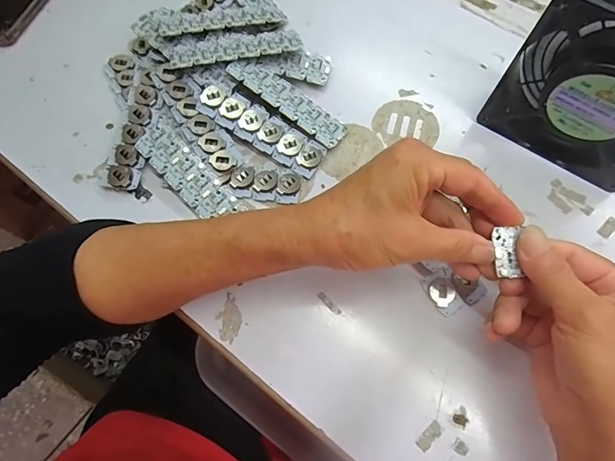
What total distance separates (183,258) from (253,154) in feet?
0.418

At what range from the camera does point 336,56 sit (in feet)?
1.135

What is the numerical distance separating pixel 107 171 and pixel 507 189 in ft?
1.027

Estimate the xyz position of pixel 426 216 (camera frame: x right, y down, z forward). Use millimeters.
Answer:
(73, -9, 239)

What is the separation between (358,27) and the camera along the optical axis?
14.36 inches

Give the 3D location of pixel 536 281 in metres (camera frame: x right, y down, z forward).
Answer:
(0.124, 0.027, 0.212)

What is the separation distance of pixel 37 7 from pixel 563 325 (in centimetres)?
49.1

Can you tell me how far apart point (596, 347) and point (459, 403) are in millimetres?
95

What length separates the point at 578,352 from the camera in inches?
7.45

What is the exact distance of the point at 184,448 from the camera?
398 mm

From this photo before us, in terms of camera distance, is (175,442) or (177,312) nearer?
(177,312)

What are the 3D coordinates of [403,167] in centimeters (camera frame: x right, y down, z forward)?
(5.0, -3.3, 20.3)

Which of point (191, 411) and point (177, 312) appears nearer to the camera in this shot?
point (177, 312)

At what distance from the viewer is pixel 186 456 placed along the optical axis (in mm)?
391

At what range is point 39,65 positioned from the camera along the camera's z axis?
37.5 cm

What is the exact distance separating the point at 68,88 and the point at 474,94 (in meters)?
0.404

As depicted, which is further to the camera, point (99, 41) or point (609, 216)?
point (99, 41)

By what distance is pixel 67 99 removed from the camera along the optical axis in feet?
1.369

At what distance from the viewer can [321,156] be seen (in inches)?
12.10

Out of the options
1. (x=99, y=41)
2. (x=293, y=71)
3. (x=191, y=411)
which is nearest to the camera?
(x=293, y=71)

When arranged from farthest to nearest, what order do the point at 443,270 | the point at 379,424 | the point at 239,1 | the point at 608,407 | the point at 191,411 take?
the point at 191,411 > the point at 239,1 > the point at 443,270 > the point at 379,424 > the point at 608,407

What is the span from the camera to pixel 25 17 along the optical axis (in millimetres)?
362

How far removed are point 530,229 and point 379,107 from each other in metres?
0.167
